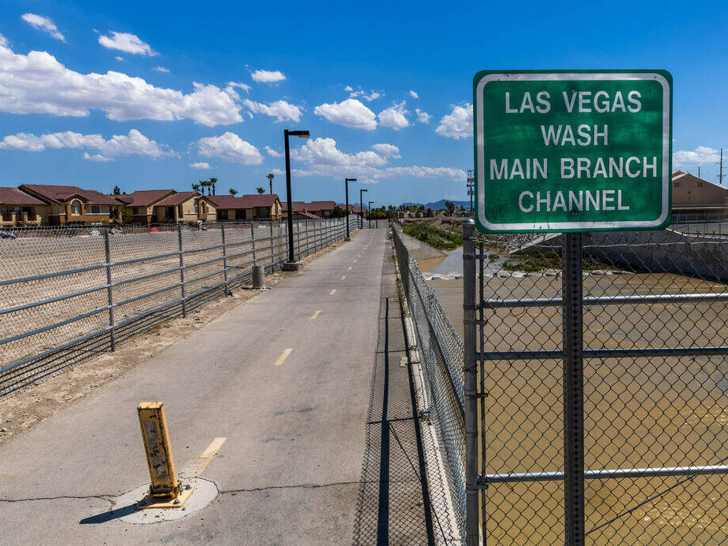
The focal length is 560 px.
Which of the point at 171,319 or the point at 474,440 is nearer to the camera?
the point at 474,440

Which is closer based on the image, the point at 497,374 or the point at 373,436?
the point at 373,436

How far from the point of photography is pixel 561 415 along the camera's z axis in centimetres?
869

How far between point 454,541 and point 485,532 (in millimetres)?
1021

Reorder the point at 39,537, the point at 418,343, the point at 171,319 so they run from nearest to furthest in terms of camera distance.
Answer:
the point at 39,537 → the point at 418,343 → the point at 171,319

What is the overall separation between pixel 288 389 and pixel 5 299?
582 inches

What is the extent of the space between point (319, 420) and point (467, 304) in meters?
4.74

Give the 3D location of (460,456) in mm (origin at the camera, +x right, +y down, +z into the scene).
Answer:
(757, 1436, 4394)

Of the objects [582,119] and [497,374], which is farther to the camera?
[497,374]

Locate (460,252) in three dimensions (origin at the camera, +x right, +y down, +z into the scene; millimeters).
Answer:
(8732, -1818, 51115)

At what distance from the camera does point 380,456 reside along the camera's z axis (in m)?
6.05

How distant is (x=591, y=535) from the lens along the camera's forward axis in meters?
5.57

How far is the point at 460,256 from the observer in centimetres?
4769

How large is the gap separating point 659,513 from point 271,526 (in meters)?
3.96

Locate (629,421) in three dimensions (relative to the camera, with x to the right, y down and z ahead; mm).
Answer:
(4039, 2260, 8521)

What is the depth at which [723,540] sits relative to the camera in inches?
204

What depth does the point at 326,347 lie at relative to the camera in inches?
437

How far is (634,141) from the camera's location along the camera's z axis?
2.78 meters

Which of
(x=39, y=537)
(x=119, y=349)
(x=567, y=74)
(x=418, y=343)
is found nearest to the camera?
(x=567, y=74)

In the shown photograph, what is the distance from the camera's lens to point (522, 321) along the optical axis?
17065 millimetres

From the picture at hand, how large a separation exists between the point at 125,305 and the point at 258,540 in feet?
47.1

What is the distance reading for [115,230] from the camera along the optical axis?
146 ft

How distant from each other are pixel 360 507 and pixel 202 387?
437 cm
